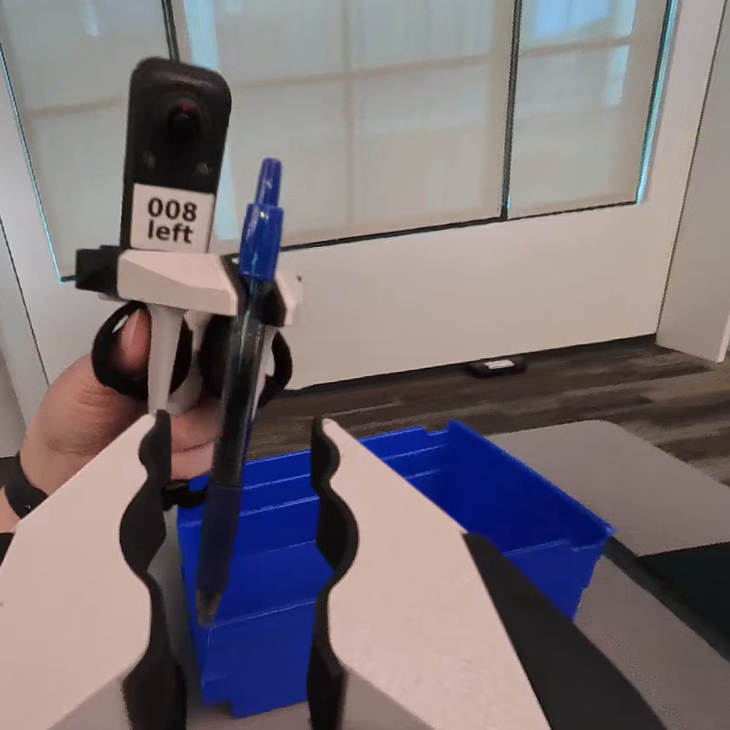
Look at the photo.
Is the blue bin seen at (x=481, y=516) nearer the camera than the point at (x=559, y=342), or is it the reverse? The blue bin seen at (x=481, y=516).
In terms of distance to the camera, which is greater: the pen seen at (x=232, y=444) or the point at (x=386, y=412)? The point at (x=386, y=412).
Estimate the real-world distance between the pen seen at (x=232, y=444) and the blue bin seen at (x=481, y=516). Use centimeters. 42.0 centimeters.
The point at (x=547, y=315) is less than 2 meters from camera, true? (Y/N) N.
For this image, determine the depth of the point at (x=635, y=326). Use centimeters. 356.3 centimeters.
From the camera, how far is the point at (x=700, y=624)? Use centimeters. 45.4 centimeters.
